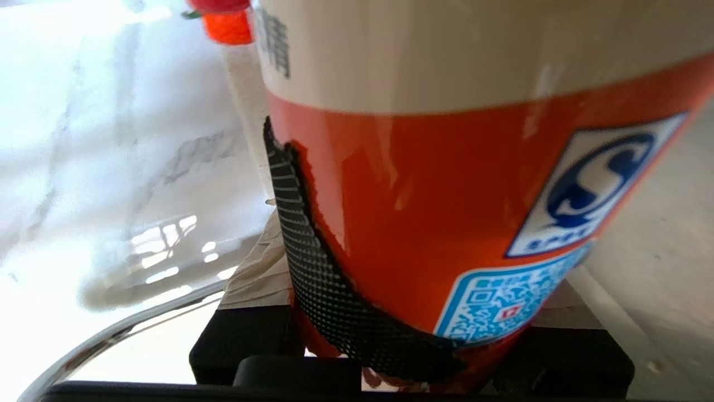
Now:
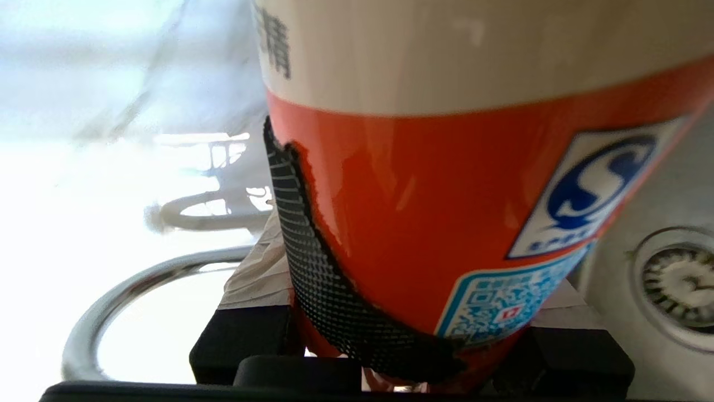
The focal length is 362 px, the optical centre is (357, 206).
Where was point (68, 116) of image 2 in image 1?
out of view
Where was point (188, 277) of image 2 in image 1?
[121, 343]
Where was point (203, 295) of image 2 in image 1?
[138, 355]
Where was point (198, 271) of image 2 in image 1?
[130, 335]
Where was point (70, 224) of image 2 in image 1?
[4, 330]
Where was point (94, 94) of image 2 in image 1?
[2, 207]
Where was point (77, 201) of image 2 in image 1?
[7, 307]
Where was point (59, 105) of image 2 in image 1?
out of view
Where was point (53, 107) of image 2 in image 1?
out of view
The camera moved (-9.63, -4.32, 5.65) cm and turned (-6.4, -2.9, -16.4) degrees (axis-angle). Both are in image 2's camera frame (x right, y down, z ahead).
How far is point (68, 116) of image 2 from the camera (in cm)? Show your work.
In image 1: out of view, so can't triangulate
Estimated depth ≈ 37.6 cm
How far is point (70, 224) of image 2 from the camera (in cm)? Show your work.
In image 1: (4, 330)
Lens distortion: small
Without the rotation = (4, 330) rotated by (6.4, 2.9, 16.4) degrees = (30, 188)
Disparity in x = 30 − 70 = -40 px
Pixels from centre = 30 − 357 = -327 px
Depth = (focal length × move right − pixels from centre × move ahead) / disparity = (362 × (-9.63) − (-327) × 5.65) / (-40) = (-3486.06 − (-1847.55)) / (-40) = -1638.51 / (-40) = 41.0 cm
